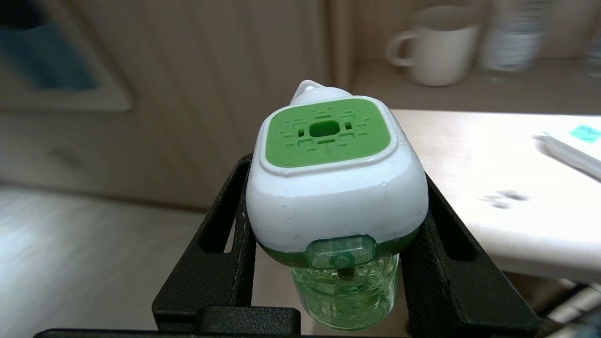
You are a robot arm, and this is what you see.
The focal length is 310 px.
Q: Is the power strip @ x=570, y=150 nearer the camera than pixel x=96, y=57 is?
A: yes
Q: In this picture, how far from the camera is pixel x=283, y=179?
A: 2.7 inches
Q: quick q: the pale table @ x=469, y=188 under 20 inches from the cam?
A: yes
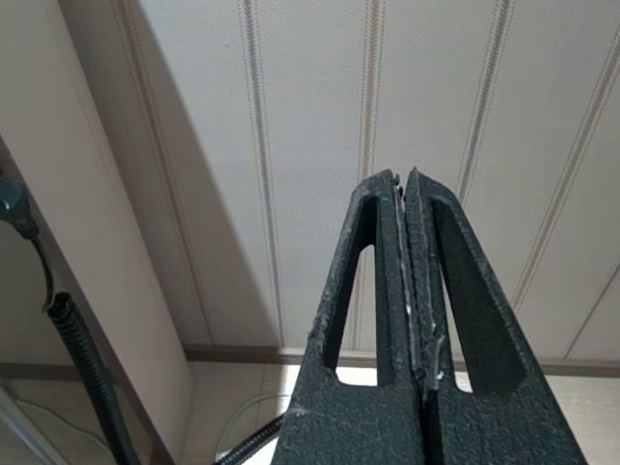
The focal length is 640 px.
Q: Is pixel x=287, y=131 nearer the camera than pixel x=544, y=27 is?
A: no
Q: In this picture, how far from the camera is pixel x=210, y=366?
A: 46.3 inches
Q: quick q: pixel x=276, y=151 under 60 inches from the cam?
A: yes
